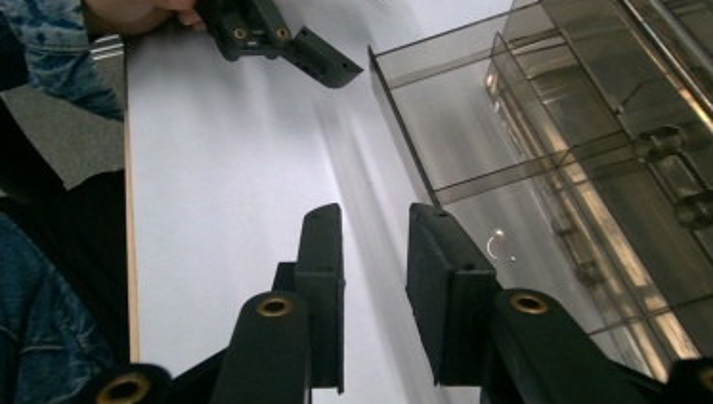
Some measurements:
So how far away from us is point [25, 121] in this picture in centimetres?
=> 108 centimetres
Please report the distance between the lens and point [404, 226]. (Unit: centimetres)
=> 23 centimetres
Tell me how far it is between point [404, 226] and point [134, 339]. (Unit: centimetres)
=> 15 centimetres
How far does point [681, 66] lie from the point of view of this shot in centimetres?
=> 14 centimetres
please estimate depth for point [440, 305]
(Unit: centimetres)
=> 8 centimetres
